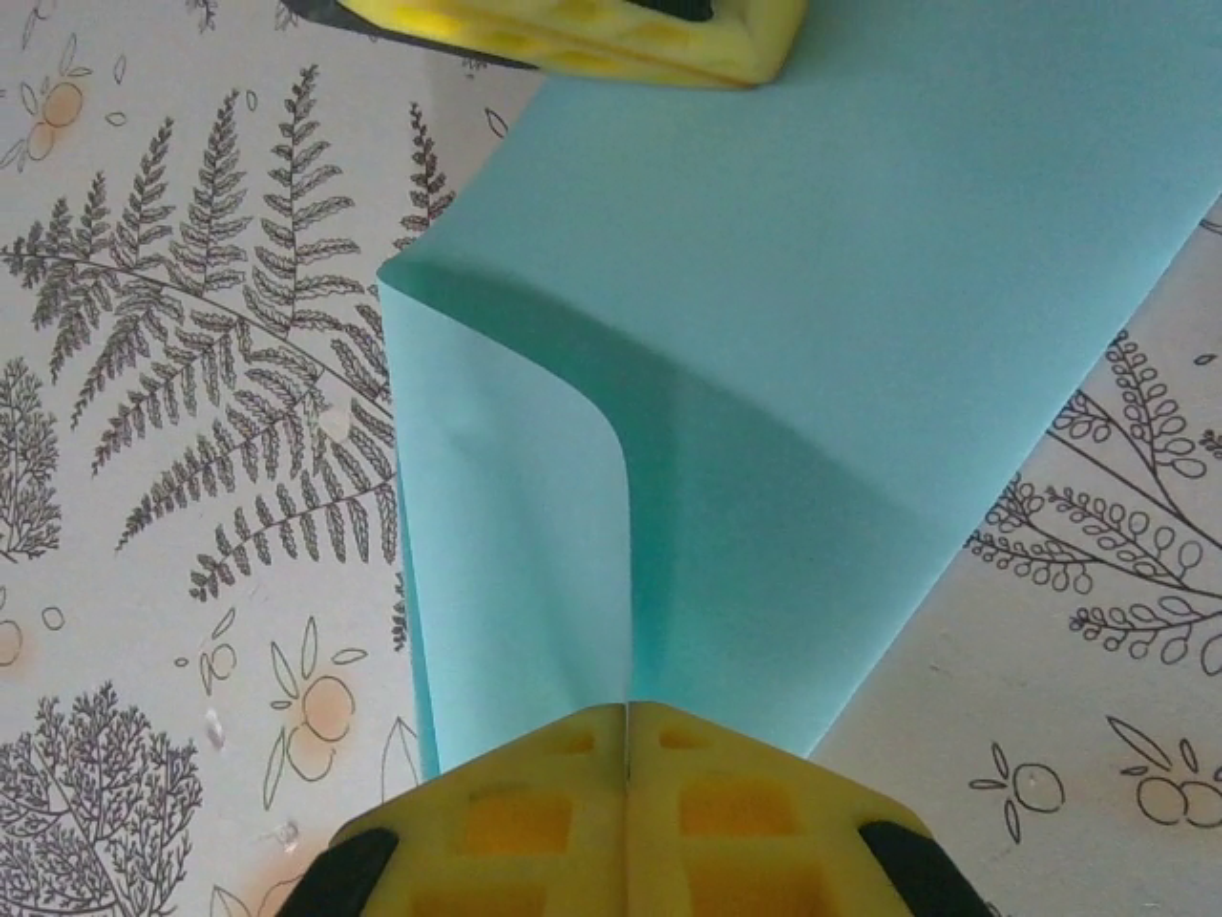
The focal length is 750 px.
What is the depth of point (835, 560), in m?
0.099
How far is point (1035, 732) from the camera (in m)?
0.091
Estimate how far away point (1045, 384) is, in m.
0.096
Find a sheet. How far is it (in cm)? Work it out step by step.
Position in the image: (802, 383)
Opposite edges: (396, 400), (1096, 361)
Apparent size = √((1096 - 396)² + (400 - 361)²) = 701 px
True size ≈ 10.2 cm
Depth = focal length × true size / apparent size = 750 × 10.2 / 701 = 10.9 cm
